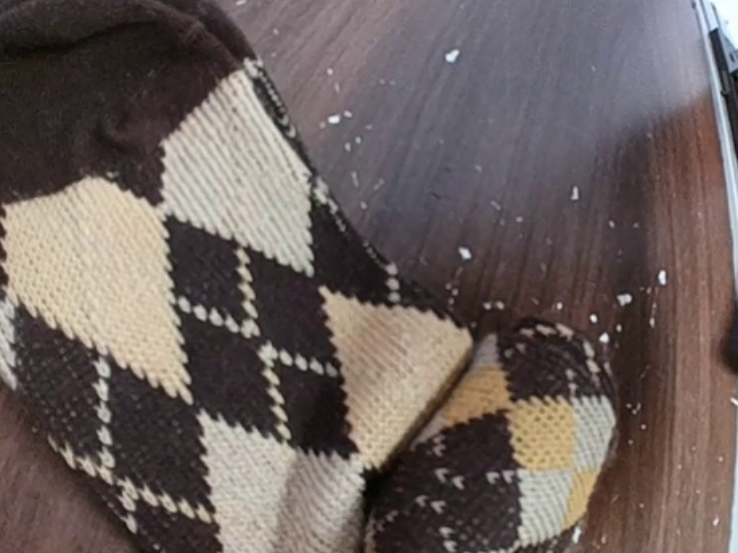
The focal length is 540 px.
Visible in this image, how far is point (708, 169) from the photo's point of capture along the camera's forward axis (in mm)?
258

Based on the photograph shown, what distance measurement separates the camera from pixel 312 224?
11.0 centimetres

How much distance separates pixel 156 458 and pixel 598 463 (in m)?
0.080

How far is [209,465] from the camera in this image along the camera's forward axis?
3.37 inches

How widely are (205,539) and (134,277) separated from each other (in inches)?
1.82

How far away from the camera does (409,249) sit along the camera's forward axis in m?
0.134

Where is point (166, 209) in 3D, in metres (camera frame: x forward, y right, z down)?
(0.097, -0.038, -0.013)

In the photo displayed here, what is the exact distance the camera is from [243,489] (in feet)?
0.286

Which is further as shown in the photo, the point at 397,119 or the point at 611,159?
the point at 611,159

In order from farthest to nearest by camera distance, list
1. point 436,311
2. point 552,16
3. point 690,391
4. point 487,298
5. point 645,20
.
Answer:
point 645,20
point 552,16
point 690,391
point 487,298
point 436,311

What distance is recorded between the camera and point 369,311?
0.107 meters

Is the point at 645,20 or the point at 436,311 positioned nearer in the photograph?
the point at 436,311

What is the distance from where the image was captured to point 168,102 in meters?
0.101

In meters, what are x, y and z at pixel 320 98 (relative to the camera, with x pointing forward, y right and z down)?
(0.139, -0.013, -0.047)

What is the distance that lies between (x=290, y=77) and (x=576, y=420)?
10.9 cm

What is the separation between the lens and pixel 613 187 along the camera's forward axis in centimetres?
19.4

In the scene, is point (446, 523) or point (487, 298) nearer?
point (446, 523)

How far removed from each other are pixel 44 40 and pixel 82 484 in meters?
0.082

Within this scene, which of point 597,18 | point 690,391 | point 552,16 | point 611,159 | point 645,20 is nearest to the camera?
point 690,391

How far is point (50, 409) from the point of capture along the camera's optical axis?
7.5 cm

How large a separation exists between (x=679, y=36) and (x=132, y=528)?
43.0cm

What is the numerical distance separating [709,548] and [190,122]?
0.211m

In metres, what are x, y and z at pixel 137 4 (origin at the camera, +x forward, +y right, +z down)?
(0.093, -0.047, -0.055)
